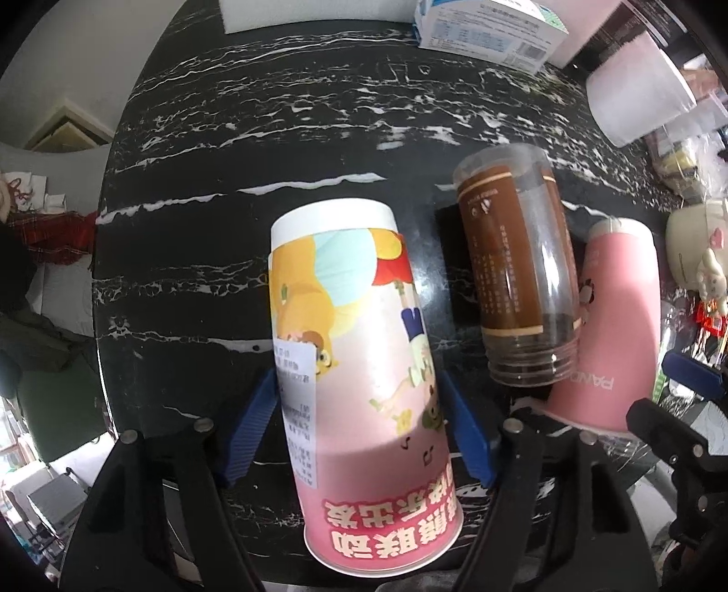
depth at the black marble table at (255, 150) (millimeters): 162
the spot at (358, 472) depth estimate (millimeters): 85
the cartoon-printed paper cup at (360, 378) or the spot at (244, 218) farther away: spot at (244, 218)
